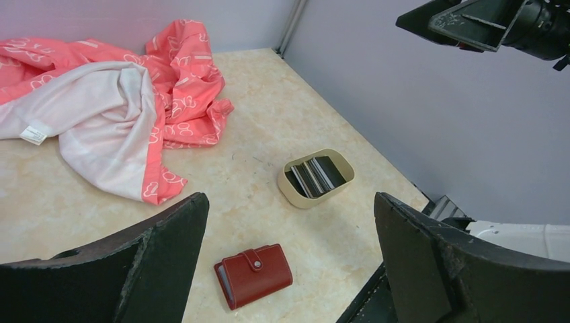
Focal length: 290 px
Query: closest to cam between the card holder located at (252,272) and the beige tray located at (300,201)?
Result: The card holder
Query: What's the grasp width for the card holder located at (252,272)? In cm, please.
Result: 7.2 centimeters
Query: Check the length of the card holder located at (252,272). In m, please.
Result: 0.109 meters
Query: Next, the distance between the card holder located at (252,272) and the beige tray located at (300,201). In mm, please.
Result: 179 millimeters
